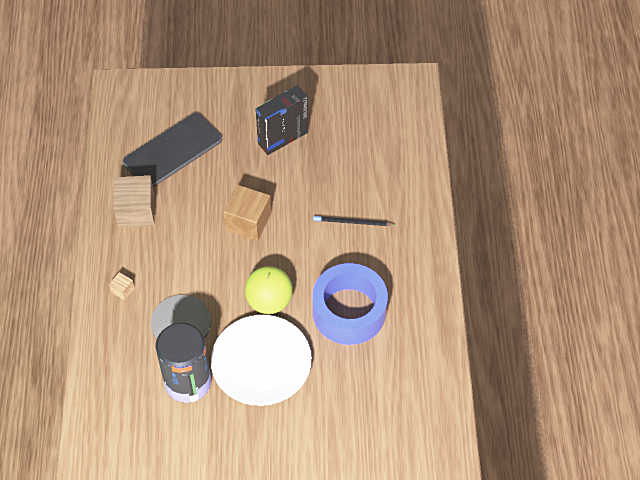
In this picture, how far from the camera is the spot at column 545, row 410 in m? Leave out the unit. 2.37
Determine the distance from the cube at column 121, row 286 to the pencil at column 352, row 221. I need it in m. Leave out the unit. 0.36
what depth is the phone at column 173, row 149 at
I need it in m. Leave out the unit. 1.92
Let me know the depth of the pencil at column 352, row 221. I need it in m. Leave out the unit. 1.85
